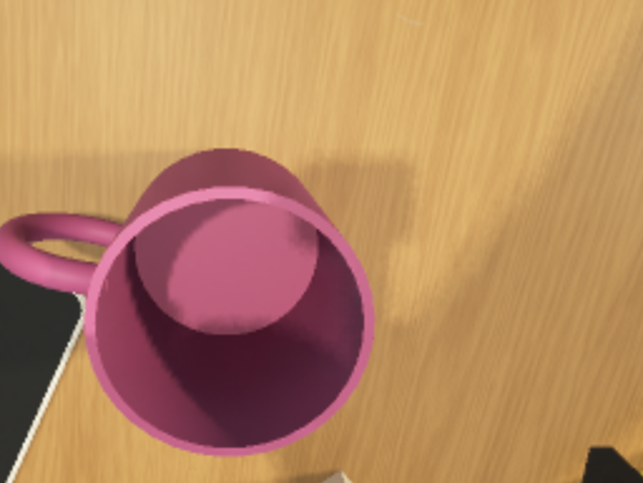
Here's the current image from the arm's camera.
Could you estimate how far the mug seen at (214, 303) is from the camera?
25.6 centimetres
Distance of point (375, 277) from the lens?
26.9 centimetres
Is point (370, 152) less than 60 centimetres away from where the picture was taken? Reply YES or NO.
YES
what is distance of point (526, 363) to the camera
29.1 centimetres
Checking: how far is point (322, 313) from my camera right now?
22.7 centimetres
